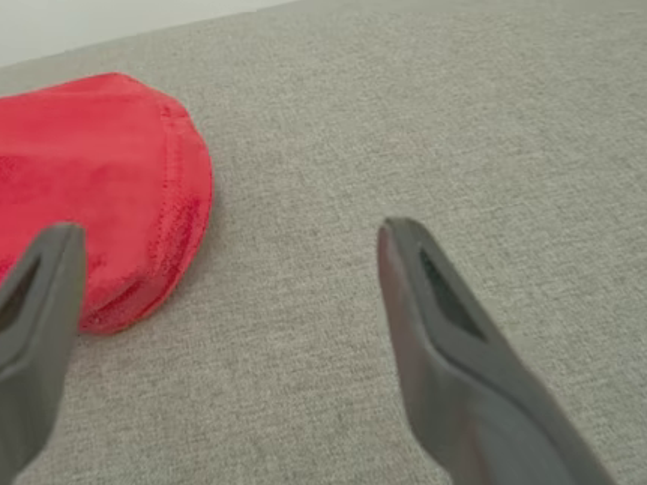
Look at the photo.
Which is closer to the camera if you compare the spot at pixel 155,42 and the spot at pixel 258,452?
=> the spot at pixel 258,452
depth of the spot at pixel 338,484
[millimeters]
=> ~191mm
Would the spot at pixel 541,343 be farther from the viewpoint than the spot at pixel 566,107? Reply YES or NO.
=> NO
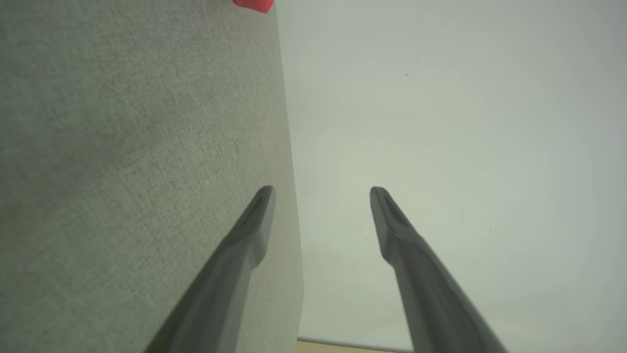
Which is closer to the camera if you compare the spot at pixel 131,336 and the spot at pixel 408,274?
=> the spot at pixel 408,274
depth of the spot at pixel 328,123
[millimeters]
=> ~623mm
Would the spot at pixel 546,70 be farther from the viewpoint than the spot at pixel 498,231? Reply YES or NO.
=> NO
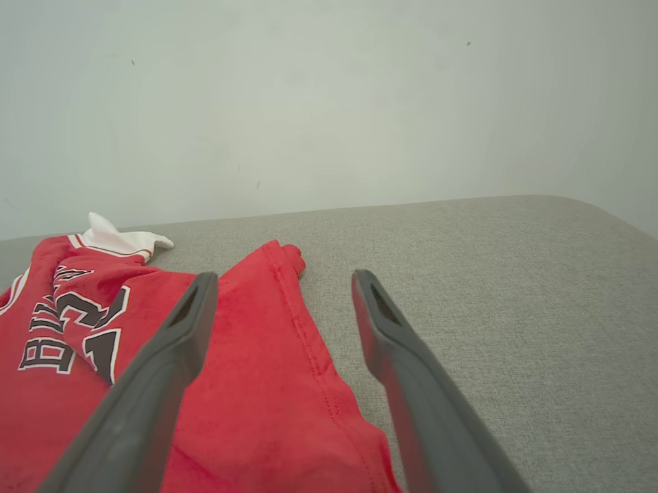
Which is closer to the camera if you compare the spot at pixel 604,350 and the spot at pixel 321,131?
=> the spot at pixel 604,350
depth of the spot at pixel 469,363
[millimeters]
=> ~227mm
Would the spot at pixel 355,103 be farther from the viewpoint than the spot at pixel 388,213? Reply YES or NO.
=> YES
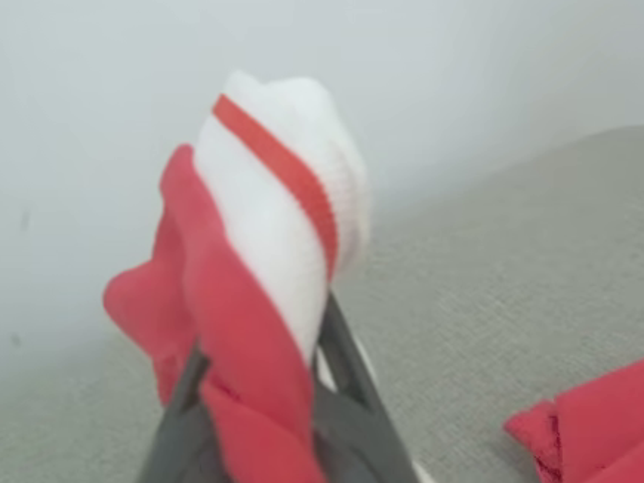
Which is closer to the camera if you compare the spot at pixel 511,48 and the spot at pixel 422,242?
=> the spot at pixel 422,242
depth of the spot at pixel 36,480
[millimeters]
=> ~268mm
Would the spot at pixel 493,454 be farther from the viewpoint than the spot at pixel 527,101? Reply YES or NO.
=> NO
